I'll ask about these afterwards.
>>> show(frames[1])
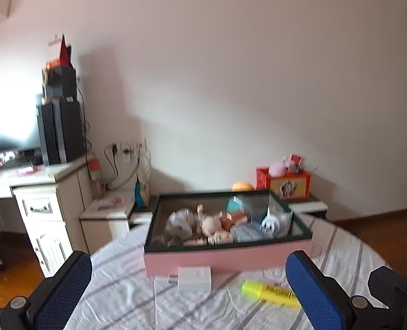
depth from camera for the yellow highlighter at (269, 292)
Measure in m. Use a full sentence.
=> The yellow highlighter at (269, 292) sits 0.29 meters from the camera.
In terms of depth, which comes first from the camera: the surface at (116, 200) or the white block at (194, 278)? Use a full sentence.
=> Between the surface at (116, 200) and the white block at (194, 278), the one closer to the camera is the white block at (194, 278).
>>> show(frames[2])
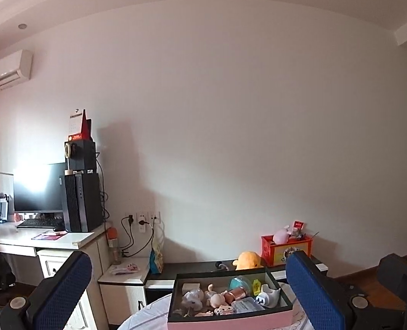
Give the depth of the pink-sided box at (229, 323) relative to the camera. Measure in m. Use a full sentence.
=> The estimated depth of the pink-sided box at (229, 323) from the camera is 0.42 meters.
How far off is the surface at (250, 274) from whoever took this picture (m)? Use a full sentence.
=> Along the camera's viewing axis, the surface at (250, 274) is 0.65 meters out.
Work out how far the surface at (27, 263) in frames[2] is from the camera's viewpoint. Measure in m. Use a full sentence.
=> The surface at (27, 263) in frames[2] is at a depth of 1.59 meters.
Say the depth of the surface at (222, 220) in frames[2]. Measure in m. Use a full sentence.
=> The camera sees the surface at (222, 220) in frames[2] at a depth of 1.65 meters.
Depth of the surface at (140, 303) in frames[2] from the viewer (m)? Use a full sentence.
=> The range from the camera to the surface at (140, 303) in frames[2] is 1.22 meters.
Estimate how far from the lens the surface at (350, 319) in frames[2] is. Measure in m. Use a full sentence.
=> The surface at (350, 319) in frames[2] has a depth from the camera of 0.05 meters.
